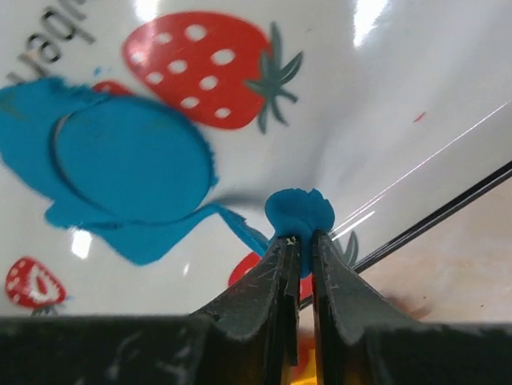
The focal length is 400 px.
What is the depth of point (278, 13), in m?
0.140
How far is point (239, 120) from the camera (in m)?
0.164
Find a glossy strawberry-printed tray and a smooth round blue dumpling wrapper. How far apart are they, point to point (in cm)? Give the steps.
Glossy strawberry-printed tray: pixel (357, 77), depth ≈ 15.5 cm
Smooth round blue dumpling wrapper: pixel (132, 151), depth ≈ 16.7 cm
Offset across the image ≈ 9.6 cm
Depth offset = 16.7 − 15.5 = 1.2 cm
Distance = √(offset across the image² + depth offset²) = √(9.6² + 1.2²) = 9.7 cm
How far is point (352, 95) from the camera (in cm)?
16.0
